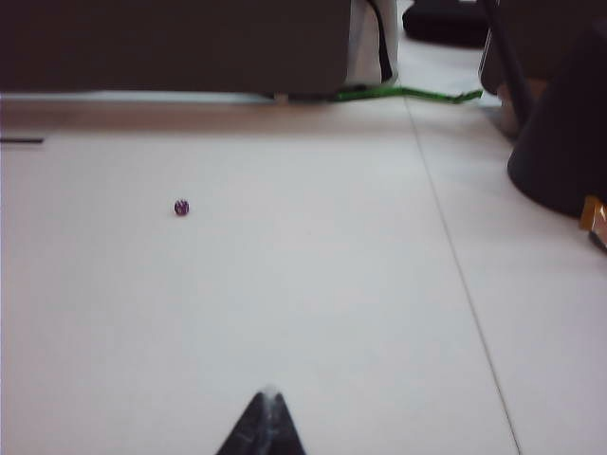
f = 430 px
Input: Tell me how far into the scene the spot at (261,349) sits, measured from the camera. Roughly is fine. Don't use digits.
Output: Three hundred forty-one millimetres
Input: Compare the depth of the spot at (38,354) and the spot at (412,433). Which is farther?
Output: The spot at (38,354)
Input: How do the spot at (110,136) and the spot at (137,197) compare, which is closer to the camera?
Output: The spot at (137,197)
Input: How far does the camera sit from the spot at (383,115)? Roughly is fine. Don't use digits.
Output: Six hundred seventy-five millimetres
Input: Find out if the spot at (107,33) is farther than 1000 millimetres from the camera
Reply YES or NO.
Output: NO
